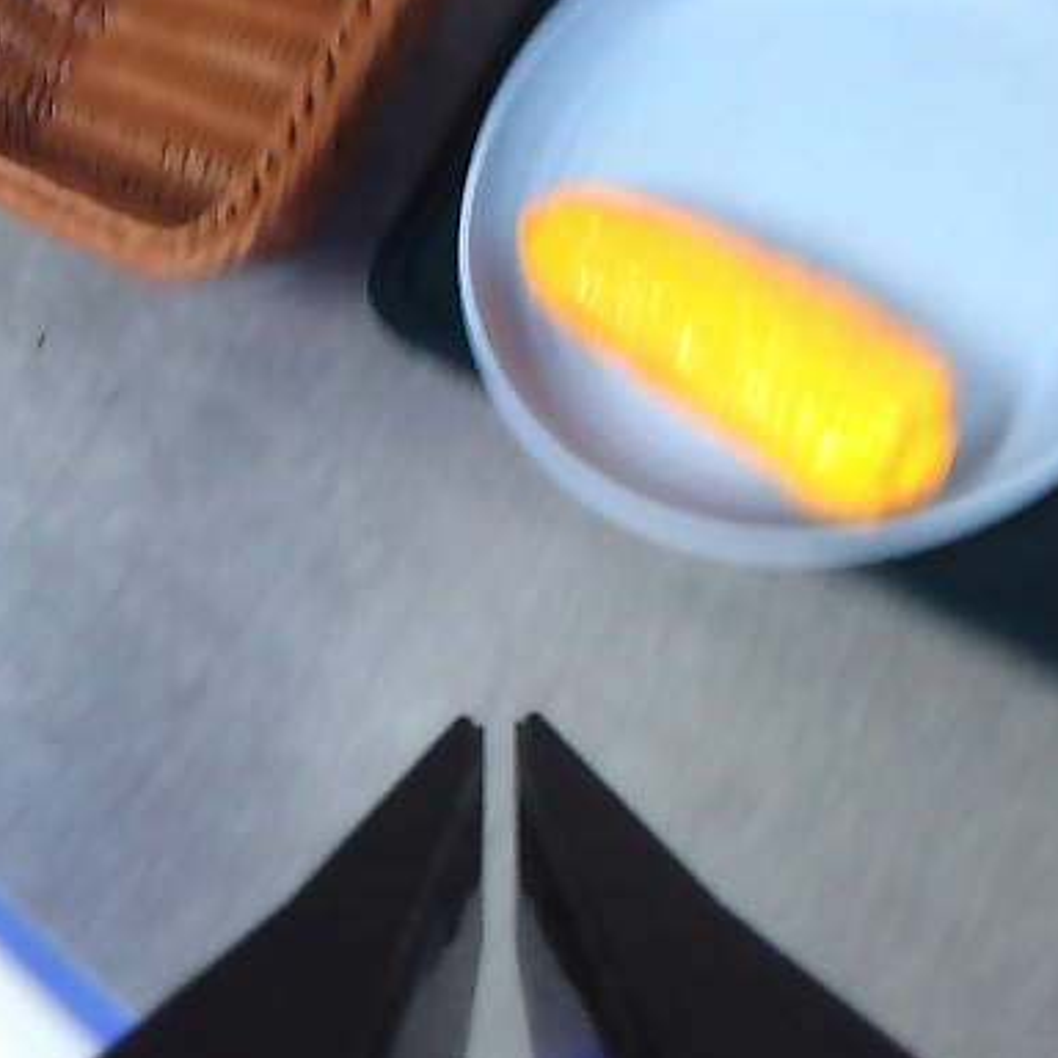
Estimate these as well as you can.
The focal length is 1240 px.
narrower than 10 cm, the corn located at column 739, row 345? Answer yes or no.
yes
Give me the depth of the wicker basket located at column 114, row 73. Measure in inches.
about 18.8 in
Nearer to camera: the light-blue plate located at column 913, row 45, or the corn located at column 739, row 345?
the corn
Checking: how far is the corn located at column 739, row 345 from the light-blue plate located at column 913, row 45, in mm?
about 126 mm
